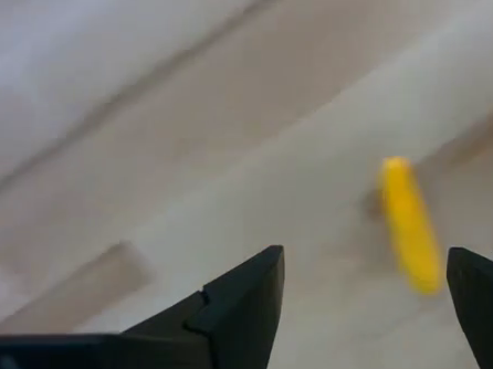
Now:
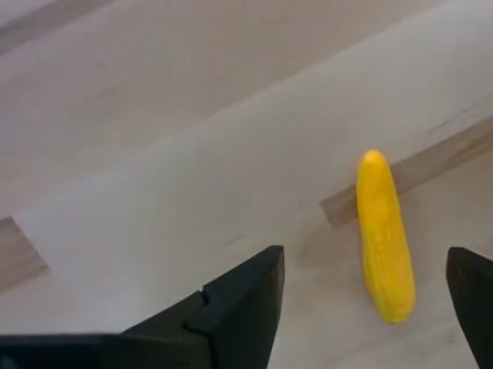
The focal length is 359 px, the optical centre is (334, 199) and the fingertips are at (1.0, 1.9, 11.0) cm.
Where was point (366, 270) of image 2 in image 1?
[397, 254]
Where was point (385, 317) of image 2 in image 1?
[418, 292]
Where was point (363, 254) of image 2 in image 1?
[395, 242]
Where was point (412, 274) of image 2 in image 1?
[438, 253]
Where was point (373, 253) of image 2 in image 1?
[401, 240]
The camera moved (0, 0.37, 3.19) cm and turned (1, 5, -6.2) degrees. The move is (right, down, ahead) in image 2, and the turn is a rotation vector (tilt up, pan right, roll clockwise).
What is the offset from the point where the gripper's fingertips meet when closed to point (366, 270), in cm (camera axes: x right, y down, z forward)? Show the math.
Same point in image 1: (397, 254)
Lens distortion: small
With the camera's turn undone = (397, 254) rotated by (-1, -5, 6.2) degrees = (359, 265)
Disparity in x = 359 - 366 = -7 px, too small to triangulate
Depth ≈ 13.6 cm
Right of the camera = (x - centre x) * depth / focal length = (366 - 334) * 13.6 / 359 = 1.2 cm
Down from the camera = (y - centre y) * depth / focal length = (270 - 199) * 13.6 / 359 = 2.7 cm
From the fingertips = (right, down, depth) - fingertips = (1.2, 2.7, 13.6) - (1.0, 1.9, 11.0) = (0.2, 0.8, 2.6) cm
Would closing now pinch that exact spot? no
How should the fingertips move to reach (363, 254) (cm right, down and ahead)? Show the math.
Same point in image 1: (395, 242)
Lens distortion: small
With the camera's turn undone = (395, 242) rotated by (-1, -5, 6.2) degrees = (358, 252)
Disparity in x = 358 - 363 = -5 px, too small to triangulate
Depth ≈ 14.0 cm
Right of the camera = (x - centre x) * depth / focal length = (363 - 334) * 14.0 / 359 = 1.1 cm
Down from the camera = (y - centre y) * depth / focal length = (254 - 199) * 14.0 / 359 = 2.1 cm
From the fingertips = (right, down, depth) - fingertips = (1.1, 2.1, 14.0) - (1.0, 1.9, 11.0) = (0.1, 0.2, 3.0) cm
Would closing now pinch that exact spot? no
